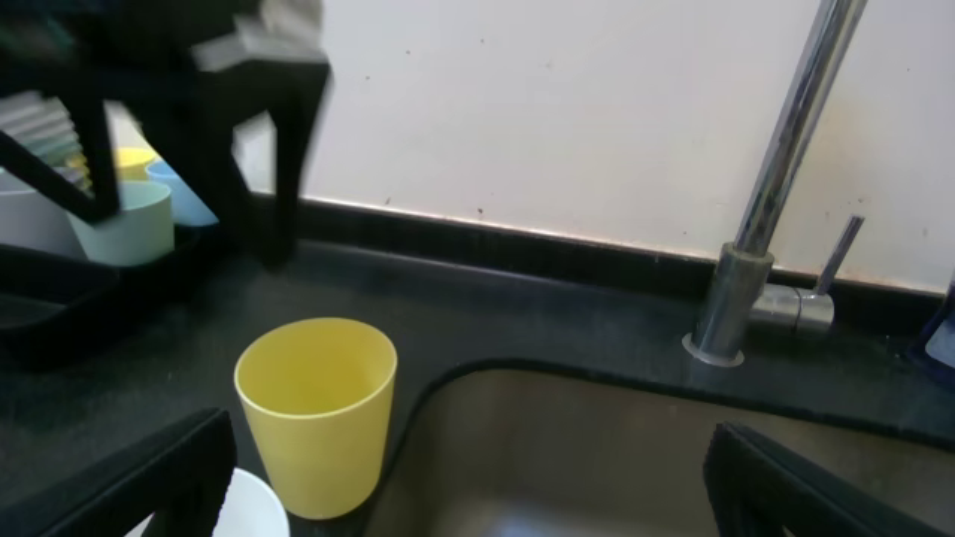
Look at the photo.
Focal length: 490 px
Horizontal and vertical move so the jaws point at the white cup seen at column 245, row 512? In inches, please.

3.2 inches left and 3.2 inches down, roughly.

How far forward along the tool axis does the faucet seen at column 776, row 194 sit relative to the gripper's fingertips? In inches, please.

About 10.1 inches, forward only.

To get my fingers lined up with the faucet seen at column 776, row 194, which way and how far do I move sideways? In inches, please.

Around 8.1 inches right.

